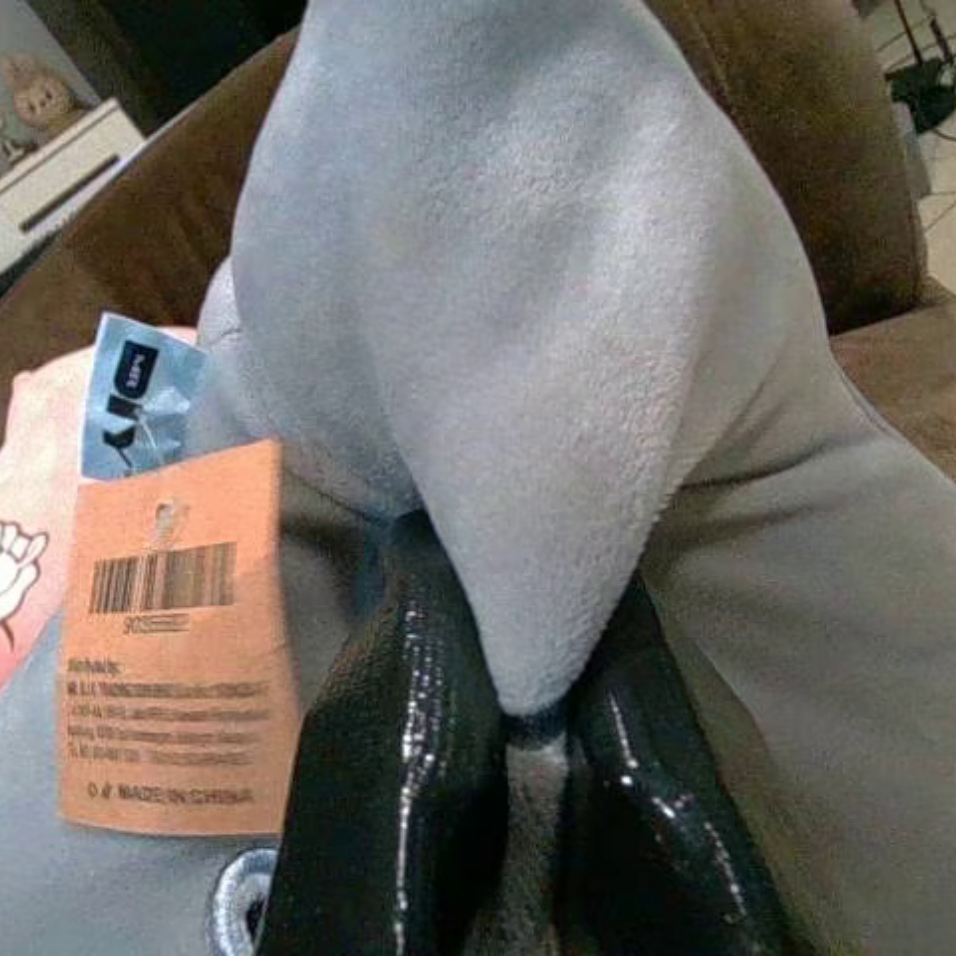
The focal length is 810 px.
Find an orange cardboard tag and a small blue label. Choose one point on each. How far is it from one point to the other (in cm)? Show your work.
Orange cardboard tag: at (174, 638), depth ≈ 10.3 cm
Small blue label: at (132, 395), depth ≈ 12.3 cm
Offset in the image plane ≈ 3.5 cm
Depth offset = 12.3 - 10.3 = 2.0 cm
Distance = sqrt(offset in the image plane^2 + depth offset^2) = sqrt(3.5^2 + 2.0^2) = 4.0 cm
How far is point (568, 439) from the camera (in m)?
0.07
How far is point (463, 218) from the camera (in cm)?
8.1
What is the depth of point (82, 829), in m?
0.11
